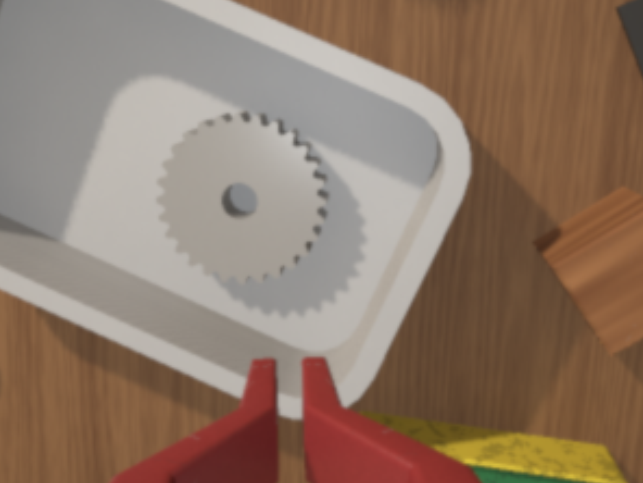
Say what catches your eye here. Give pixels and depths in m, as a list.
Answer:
- tray (85,125): 0.266 m
- block (624,268): 0.228 m
- gear (213,207): 0.254 m

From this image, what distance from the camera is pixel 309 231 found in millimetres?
253

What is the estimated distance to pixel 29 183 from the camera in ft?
0.896

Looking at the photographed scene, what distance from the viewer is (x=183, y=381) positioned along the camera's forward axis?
288 millimetres

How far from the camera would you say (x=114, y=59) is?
260 mm

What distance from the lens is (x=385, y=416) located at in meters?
0.279

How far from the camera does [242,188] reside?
266mm

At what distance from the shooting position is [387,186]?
261mm
